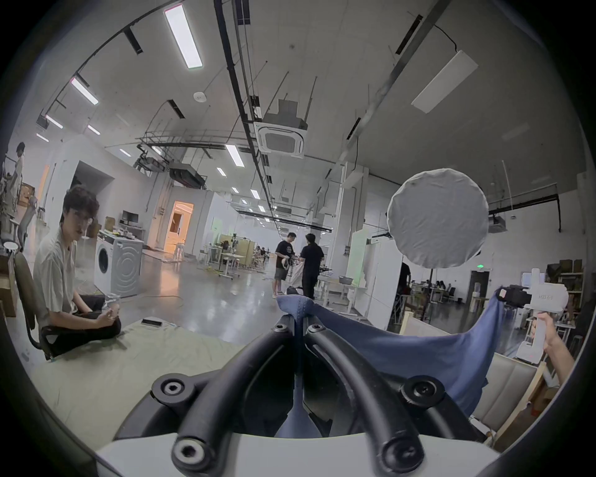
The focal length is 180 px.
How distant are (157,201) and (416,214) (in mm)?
8205

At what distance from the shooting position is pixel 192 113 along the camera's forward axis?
4.539 meters

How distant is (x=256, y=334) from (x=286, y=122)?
3.528m

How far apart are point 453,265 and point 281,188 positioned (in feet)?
27.440

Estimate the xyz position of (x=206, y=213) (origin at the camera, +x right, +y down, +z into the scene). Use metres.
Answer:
(-3.741, -1.042, 6.535)

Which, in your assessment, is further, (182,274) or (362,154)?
(362,154)

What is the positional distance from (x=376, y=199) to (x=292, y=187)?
410.6 cm

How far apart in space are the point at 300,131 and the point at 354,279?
3.437 meters

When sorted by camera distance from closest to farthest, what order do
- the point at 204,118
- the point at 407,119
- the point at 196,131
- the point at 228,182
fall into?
the point at 407,119
the point at 204,118
the point at 196,131
the point at 228,182

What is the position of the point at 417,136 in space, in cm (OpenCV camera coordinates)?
(353.8, -306.1, 391.7)

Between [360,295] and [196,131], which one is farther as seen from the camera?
[196,131]

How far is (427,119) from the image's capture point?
10.341 ft

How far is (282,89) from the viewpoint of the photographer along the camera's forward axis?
11.945 ft

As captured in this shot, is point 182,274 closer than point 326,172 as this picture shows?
Yes

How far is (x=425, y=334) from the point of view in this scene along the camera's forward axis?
0.916 metres

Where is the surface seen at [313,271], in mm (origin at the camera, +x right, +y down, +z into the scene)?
(347, 713, 3870)

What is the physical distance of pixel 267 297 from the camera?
14.129 ft

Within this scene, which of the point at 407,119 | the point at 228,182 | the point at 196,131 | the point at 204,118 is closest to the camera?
the point at 407,119

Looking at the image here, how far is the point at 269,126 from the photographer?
277.6cm

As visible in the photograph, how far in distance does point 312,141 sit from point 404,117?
3322 mm

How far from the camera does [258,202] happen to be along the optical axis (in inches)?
310.91

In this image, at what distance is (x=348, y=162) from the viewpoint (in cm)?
634.3

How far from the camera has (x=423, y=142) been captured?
401.0 cm
